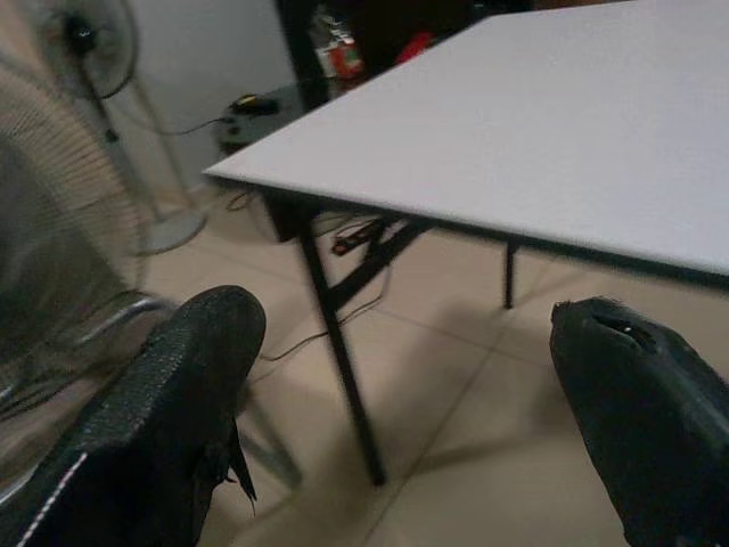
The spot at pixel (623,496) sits 3.0 inches from the camera.
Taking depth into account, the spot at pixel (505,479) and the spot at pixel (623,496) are 33.1 inches apart.
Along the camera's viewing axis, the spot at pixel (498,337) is 41.2 inches out.
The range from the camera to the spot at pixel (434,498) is 32.7 inches.
